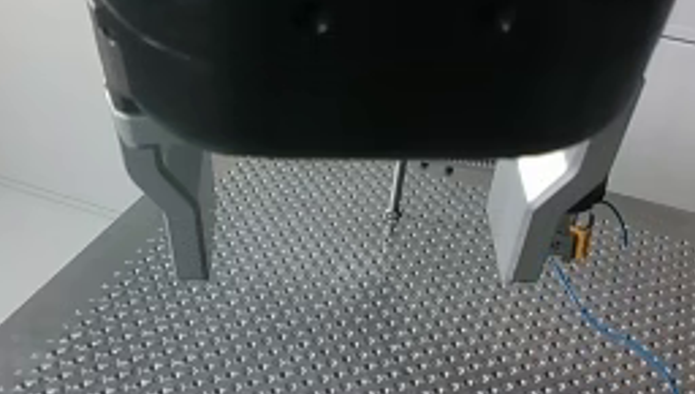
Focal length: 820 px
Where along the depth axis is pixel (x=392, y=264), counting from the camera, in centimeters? 81.0 cm
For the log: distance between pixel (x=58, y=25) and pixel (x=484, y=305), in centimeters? 129.2 cm
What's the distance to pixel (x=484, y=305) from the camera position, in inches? 30.5 in
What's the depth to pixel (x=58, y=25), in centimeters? 172.7 cm
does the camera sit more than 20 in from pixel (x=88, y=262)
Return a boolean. true
